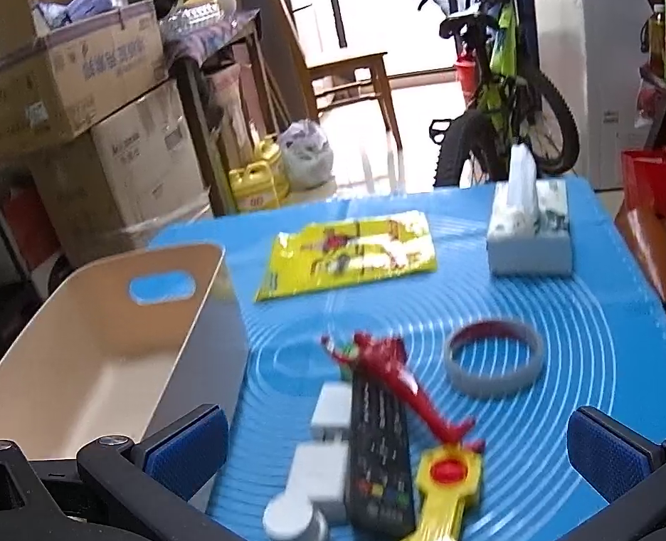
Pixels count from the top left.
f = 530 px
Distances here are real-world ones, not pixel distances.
* **the spot at pixel column 620, row 196 distance from the spot at pixel column 134, row 203:** 1.439 m.
* **3D distance between the spot at pixel column 353, row 459 and the spot at pixel column 408, row 87:** 3.139 m.
* **sensor-to-tissue box distance:** 0.526 m.
* **the bicycle depth from viewpoint:** 1.133 m.
* **the yellow packet observed depth:** 0.663 m.
